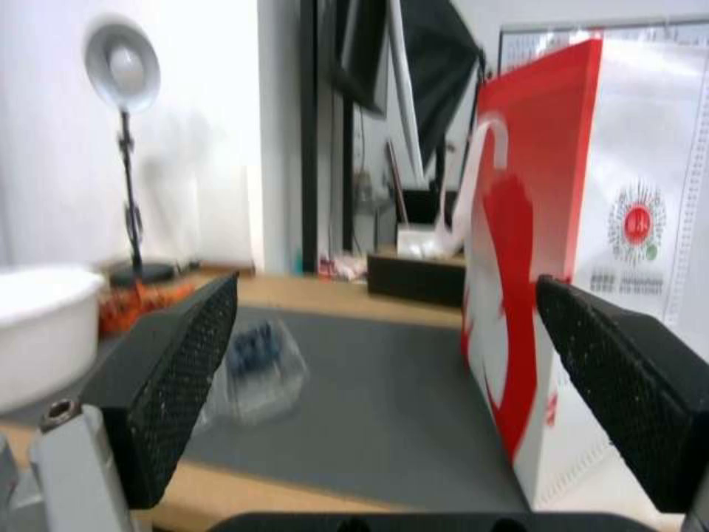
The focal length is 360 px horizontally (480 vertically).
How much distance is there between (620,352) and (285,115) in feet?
3.640

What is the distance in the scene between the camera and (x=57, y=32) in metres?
1.025

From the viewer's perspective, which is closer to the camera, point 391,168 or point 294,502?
point 294,502

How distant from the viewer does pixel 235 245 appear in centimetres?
98.1

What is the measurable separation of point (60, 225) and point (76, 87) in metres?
0.337

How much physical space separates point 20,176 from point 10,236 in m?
0.169

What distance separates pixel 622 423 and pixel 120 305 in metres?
0.786

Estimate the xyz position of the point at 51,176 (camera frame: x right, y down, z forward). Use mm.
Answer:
(-958, -218, 1115)

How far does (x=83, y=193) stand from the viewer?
1.102 meters

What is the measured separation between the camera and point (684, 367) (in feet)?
0.249

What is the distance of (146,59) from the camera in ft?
2.335

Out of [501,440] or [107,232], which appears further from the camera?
[107,232]

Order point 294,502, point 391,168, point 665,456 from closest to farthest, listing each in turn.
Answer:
point 665,456
point 294,502
point 391,168

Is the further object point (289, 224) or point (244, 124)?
point (289, 224)

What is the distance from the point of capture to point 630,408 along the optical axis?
0.266 ft

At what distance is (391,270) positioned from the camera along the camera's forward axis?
0.816 metres

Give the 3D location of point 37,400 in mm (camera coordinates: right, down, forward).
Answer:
(-397, 122, 443)

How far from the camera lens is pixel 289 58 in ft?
3.572

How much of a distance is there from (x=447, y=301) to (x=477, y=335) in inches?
13.08

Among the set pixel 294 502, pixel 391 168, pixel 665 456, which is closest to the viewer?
pixel 665 456

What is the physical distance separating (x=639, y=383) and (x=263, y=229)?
0.991 meters

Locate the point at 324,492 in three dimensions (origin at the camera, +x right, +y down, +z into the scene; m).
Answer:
(-0.030, 0.155, 0.333)

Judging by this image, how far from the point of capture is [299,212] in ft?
4.078
